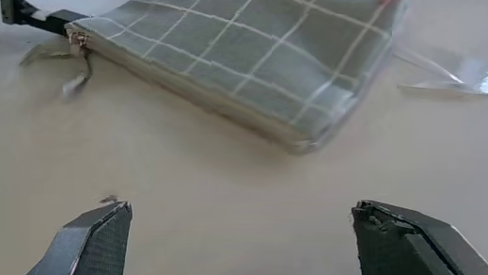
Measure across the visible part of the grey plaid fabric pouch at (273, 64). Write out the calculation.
Actual size ≈ 20.1 cm
Opposite edges: (92, 49), (373, 73)
Size in pixels = √((373 - 92)² + (73 - 49)²) = 282 px
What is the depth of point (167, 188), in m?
0.190
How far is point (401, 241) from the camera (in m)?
0.075
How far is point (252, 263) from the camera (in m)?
0.146
